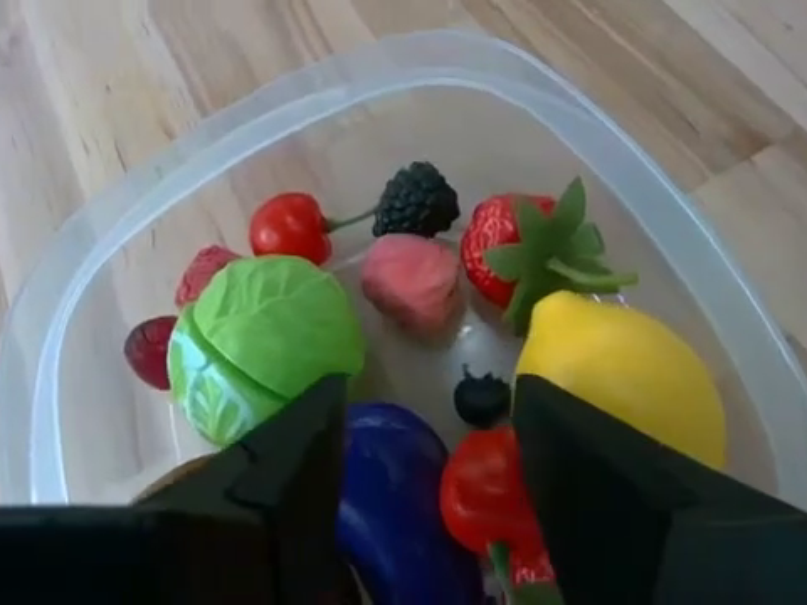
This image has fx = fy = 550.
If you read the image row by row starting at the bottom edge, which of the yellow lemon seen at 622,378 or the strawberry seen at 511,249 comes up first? the yellow lemon
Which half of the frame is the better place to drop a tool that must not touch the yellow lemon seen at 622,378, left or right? left
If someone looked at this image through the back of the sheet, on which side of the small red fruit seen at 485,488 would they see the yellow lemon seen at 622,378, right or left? left
